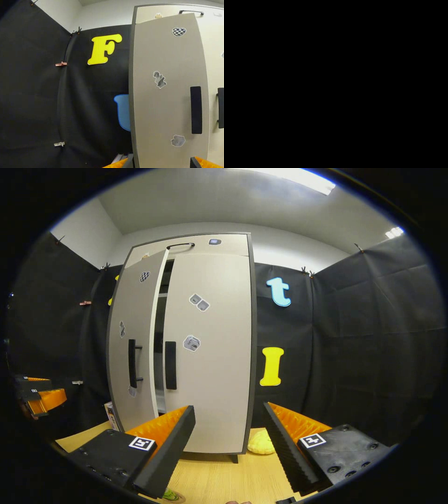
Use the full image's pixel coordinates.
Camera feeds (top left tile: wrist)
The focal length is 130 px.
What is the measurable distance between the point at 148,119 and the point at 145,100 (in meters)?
0.07

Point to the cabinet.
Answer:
(195, 98)

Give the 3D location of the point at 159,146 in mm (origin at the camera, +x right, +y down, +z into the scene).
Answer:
(134, 222, 330)

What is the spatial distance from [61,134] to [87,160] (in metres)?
0.33

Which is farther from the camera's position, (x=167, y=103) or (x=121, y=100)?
(x=121, y=100)

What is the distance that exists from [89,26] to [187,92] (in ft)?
4.21

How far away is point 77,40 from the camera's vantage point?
3.803 ft

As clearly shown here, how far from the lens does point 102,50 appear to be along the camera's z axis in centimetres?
107.8

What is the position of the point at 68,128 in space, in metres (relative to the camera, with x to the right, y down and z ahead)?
(-0.388, 0.384, 0.949)

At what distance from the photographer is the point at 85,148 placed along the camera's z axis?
0.92m

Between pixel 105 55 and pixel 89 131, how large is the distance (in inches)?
27.79

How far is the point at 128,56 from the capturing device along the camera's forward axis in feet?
3.29

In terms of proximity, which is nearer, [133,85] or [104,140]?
[133,85]

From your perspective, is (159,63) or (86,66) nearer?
(159,63)

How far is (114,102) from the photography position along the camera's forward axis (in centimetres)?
95.6

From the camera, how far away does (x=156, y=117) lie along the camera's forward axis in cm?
35.1

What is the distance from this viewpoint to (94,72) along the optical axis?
41.17 inches

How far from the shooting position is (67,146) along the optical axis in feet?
2.99
